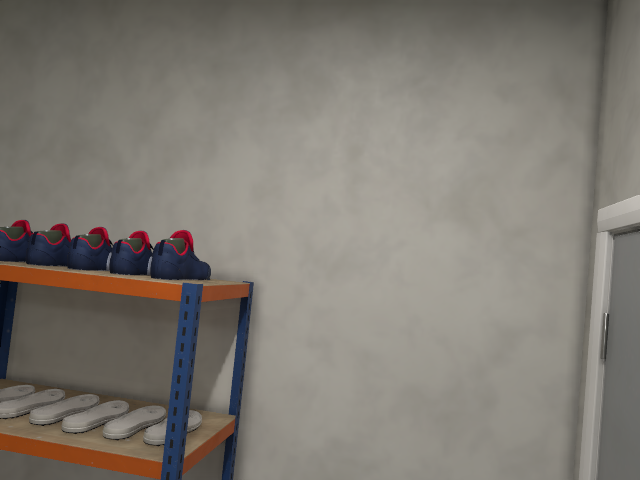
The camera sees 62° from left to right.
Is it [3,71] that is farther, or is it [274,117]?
[3,71]

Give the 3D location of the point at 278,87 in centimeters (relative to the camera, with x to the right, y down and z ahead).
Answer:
(-13.7, -50.3, 174.7)

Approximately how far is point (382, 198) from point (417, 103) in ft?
1.041

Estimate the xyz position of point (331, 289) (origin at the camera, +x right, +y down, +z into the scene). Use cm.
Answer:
(3.6, 15.6, 166.9)

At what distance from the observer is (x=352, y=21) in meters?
1.716

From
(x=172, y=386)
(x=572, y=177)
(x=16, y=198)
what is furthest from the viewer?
(x=16, y=198)

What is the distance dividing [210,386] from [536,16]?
5.058 ft

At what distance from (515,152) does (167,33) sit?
122.8 cm

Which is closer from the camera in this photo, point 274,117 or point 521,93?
point 521,93

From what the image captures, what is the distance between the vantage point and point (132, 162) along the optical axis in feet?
5.986

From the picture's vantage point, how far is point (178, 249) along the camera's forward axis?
1450 millimetres

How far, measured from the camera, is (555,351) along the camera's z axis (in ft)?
5.047

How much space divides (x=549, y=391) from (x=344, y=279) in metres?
0.679

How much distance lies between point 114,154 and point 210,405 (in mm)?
915

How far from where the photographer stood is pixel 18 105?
192.3cm

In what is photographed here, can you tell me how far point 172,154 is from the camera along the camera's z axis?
1.800 meters

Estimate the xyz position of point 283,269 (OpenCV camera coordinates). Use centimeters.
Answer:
(-11.7, 9.5, 170.2)

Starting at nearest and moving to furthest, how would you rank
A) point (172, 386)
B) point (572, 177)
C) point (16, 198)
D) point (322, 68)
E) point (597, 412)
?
point (597, 412), point (172, 386), point (572, 177), point (322, 68), point (16, 198)

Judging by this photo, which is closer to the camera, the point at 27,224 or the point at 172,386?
the point at 172,386

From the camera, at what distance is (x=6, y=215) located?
1.901 m

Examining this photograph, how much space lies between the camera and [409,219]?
1.640 metres

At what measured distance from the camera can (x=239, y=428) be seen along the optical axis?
1693 millimetres

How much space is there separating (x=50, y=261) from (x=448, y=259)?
116.0cm
